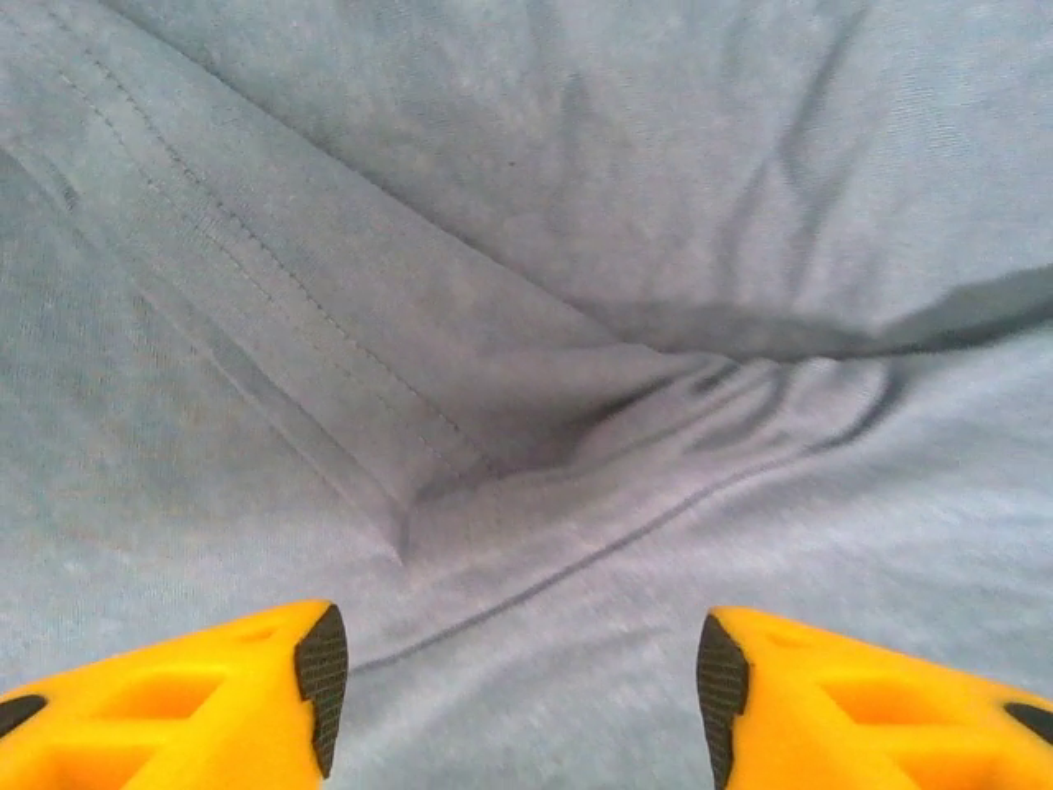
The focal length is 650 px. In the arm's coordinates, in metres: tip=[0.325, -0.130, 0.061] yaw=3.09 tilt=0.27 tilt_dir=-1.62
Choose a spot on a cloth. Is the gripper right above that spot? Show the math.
Cloth: pixel (528, 329)
Where the gripper would land: (520, 512)
Offset right in the picture ≈ 0.001 m
Offset up in the picture ≈ 0.040 m
Picture right, in the arm's axes = (cos(yaw), sin(yaw)) = (cos(3.09), sin(3.09)) = (-0.999, 0.052)
Picture up, in the arm's axes = (-sin(yaw), cos(yaw)) = (-0.052, -0.999)
Move = offset right * picture right + offset up * picture up = 0.001 * (-0.999, 0.052) + 0.040 * (-0.052, -0.999) = (-0.003, -0.040) m
New position = tip + move = (0.325, -0.130) + (-0.003, -0.040) = (0.322, -0.170) m
Distance to move = sqrt((-0.003)^2 + (-0.040)^2) = 0.040 m
Lined up (within 0.02 m)? 0.040 >= 0.02, so no
